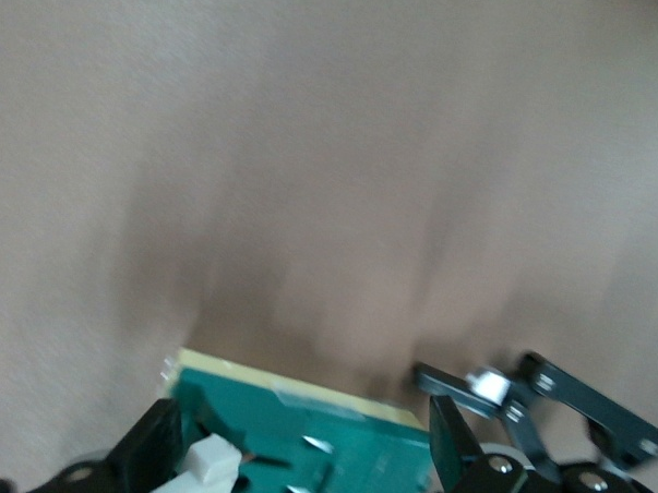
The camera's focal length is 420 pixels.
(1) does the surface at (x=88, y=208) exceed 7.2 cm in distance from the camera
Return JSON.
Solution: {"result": true}
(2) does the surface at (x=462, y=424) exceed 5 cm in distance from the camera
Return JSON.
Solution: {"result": true}
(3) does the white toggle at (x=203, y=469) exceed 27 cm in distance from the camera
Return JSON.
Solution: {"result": false}
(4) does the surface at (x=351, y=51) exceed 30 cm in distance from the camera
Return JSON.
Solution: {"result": false}
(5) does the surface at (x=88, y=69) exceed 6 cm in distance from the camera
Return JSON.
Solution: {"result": true}
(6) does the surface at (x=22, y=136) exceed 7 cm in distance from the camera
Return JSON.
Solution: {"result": true}
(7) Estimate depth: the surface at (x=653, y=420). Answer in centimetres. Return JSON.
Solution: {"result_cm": 26.3}
